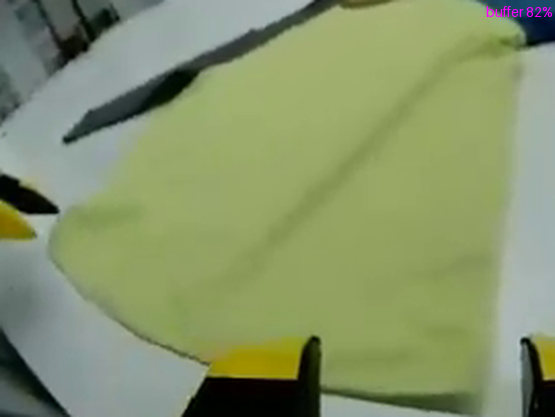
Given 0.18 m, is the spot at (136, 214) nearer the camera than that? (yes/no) No
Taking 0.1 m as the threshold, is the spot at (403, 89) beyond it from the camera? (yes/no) Yes
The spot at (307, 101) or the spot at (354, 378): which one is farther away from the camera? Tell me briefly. The spot at (307, 101), I'd say.
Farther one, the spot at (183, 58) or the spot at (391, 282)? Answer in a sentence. The spot at (183, 58) lies farther out.
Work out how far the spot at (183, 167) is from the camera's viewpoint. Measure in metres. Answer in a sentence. It's roughly 0.339 m from the lens.
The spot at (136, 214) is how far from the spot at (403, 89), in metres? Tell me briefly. Looks like 0.215 m.
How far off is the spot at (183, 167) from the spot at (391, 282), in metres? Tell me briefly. ~0.215 m
